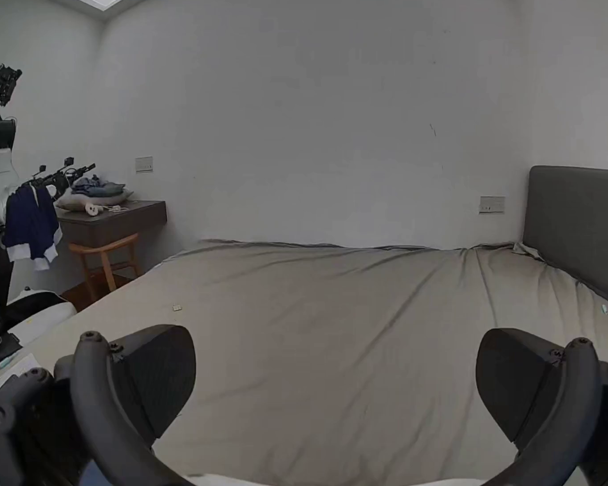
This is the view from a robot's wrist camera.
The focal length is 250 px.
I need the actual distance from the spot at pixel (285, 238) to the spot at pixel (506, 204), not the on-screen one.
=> 1.30 metres
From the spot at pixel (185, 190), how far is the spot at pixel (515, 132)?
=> 2.00 metres
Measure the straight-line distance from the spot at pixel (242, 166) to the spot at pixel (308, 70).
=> 0.64 metres
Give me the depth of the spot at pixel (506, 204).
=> 1.12 metres
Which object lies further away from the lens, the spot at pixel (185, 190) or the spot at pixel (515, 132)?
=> the spot at pixel (185, 190)
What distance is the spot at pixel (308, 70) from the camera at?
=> 1.11 metres
